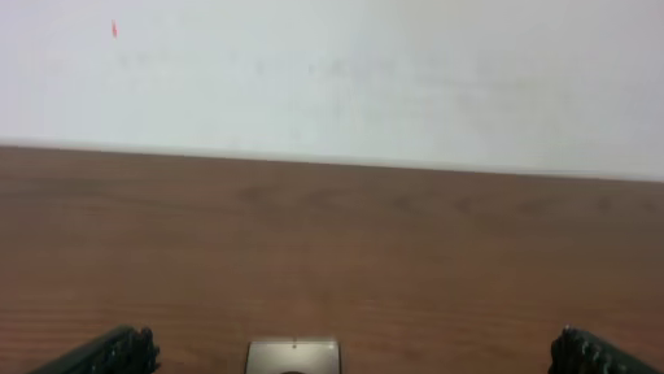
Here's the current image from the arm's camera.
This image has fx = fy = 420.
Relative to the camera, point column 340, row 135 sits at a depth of 0.628 m.
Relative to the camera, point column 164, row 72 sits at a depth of 0.562 m.
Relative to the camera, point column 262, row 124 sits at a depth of 0.607 m.
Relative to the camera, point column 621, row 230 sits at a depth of 0.579 m.
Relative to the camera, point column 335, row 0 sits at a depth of 0.536 m.
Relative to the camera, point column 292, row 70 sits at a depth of 0.574 m.
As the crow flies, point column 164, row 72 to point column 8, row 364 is 0.371 m.
